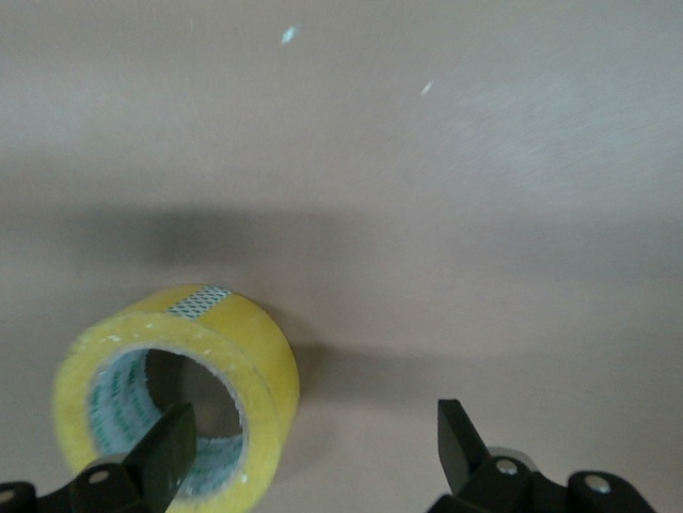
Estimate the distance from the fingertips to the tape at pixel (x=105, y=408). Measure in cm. 10.4 cm
